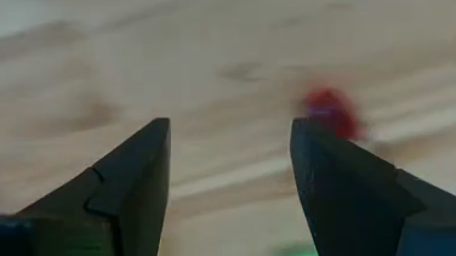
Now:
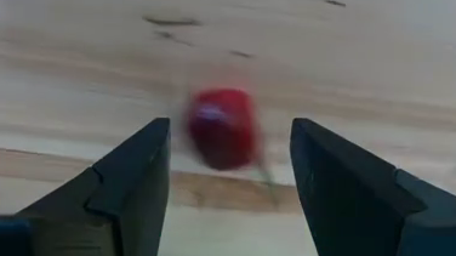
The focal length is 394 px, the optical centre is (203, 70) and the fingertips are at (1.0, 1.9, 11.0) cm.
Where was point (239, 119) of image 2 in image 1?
[331, 108]
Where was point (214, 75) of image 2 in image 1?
[294, 88]
